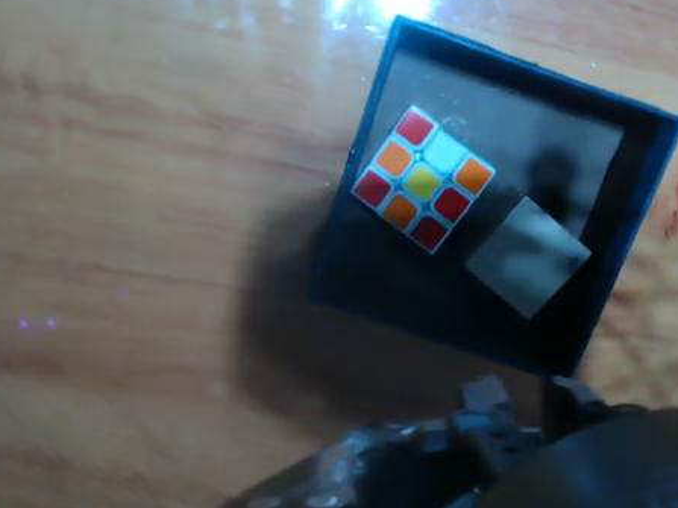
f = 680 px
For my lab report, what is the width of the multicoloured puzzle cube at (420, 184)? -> 5.4 centimeters
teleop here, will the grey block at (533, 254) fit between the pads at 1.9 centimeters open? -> no
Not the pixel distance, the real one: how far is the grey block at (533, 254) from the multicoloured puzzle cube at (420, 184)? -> 7.2 centimeters
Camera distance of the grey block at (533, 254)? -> 36.5 centimeters
